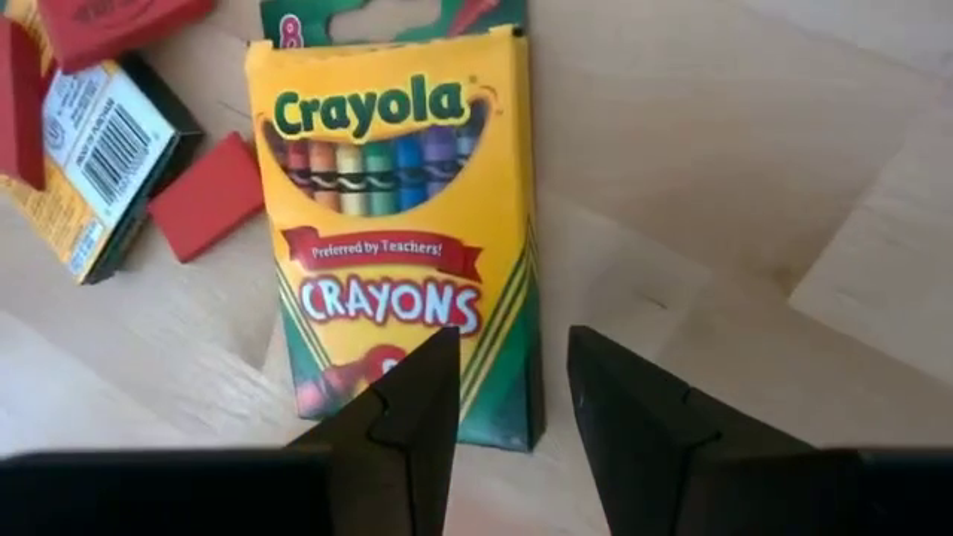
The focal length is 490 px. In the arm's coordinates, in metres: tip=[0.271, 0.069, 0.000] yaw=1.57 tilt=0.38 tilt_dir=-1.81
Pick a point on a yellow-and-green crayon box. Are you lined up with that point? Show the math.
Yellow-and-green crayon box: at (392, 121)
Going straight down, the gripper lands at: (523, 344)
Gap right in the picture ≈ -0.029 m
Gap up in the picture ≈ 0.049 m
Picture right, in the arm's axes = (cos(yaw), sin(yaw)) = (cos(1.57), sin(1.57)) = (0.001, 1.000)
Picture up, in the arm's axes = (-sin(yaw), cos(yaw)) = (-1.000, 0.001)
Move = gap right × picture right + gap up × picture up = -0.029 × (0.001, 1.000) + 0.049 × (-1.000, 0.001) = (-0.049, -0.029) m
Target = tip + move = (0.271, 0.069) + (-0.049, -0.029) = (0.222, 0.040) m
Distance to move = √((-0.049)² + (-0.029)²) = 0.057 m
Lined up (within 0.02 m)? 0.057 ≥ 0.02, so no
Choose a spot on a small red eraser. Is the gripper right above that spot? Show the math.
Small red eraser: at (213, 198)
Going straight down, the gripper lands at: (523, 344)
Gap right in the picture ≈ -0.093 m
Gap up in the picture ≈ 0.028 m
Picture right, in the arm's axes = (cos(yaw), sin(yaw)) = (cos(1.57), sin(1.57)) = (0.001, 1.000)
Picture up, in the arm's axes = (-sin(yaw), cos(yaw)) = (-1.000, 0.001)
Move = gap right × picture right + gap up × picture up = -0.093 × (0.001, 1.000) + 0.028 × (-1.000, 0.001) = (-0.028, -0.093) m
Target = tip + move = (0.271, 0.069) + (-0.028, -0.093) = (0.243, -0.024) m
Distance to move = √((-0.028)² + (-0.093)²) = 0.097 m
Lined up (within 0.02 m)? 0.097 ≥ 0.02, so no
